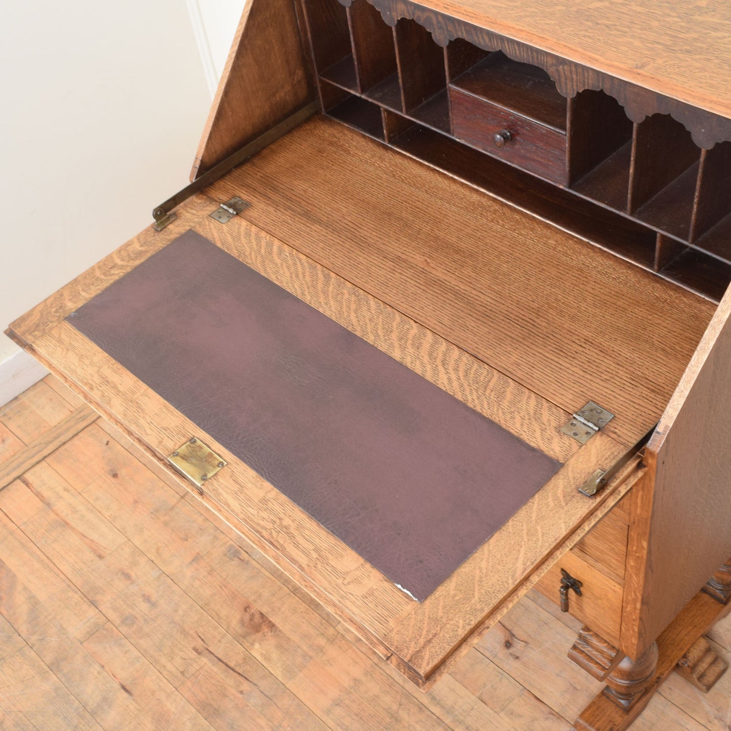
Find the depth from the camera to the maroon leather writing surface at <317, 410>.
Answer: approximately 5 ft
